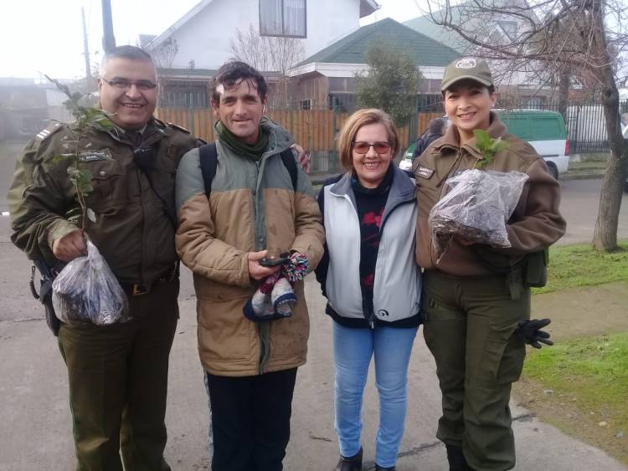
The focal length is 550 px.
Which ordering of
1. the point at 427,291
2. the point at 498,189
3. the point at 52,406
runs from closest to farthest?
the point at 498,189, the point at 427,291, the point at 52,406

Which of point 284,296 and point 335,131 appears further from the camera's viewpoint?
point 335,131

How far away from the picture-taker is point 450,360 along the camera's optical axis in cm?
269

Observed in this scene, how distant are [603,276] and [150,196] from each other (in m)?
5.40

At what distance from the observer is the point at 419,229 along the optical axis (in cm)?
265

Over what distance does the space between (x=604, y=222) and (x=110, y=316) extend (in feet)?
21.8

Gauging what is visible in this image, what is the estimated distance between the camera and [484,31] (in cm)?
666

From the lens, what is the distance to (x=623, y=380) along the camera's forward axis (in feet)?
12.3

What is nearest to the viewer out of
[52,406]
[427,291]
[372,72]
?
[427,291]

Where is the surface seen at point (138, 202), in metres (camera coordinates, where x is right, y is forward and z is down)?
(-0.76, 2.41, -0.14)

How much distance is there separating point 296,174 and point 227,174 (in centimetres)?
37

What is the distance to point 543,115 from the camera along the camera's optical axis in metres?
14.3

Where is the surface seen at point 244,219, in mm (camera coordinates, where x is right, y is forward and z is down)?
(-300, 2400, -69)

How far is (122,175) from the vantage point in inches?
93.0

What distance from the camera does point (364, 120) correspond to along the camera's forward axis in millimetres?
2686

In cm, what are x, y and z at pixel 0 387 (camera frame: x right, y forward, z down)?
(-219, 385, 106)

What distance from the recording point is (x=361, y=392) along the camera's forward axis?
9.41 feet

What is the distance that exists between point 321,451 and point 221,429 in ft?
2.85

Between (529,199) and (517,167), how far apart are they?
161 millimetres

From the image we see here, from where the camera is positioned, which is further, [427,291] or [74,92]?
[427,291]

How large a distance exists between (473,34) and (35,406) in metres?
5.92

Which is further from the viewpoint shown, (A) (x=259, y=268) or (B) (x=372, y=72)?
(B) (x=372, y=72)

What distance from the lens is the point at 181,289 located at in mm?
6156
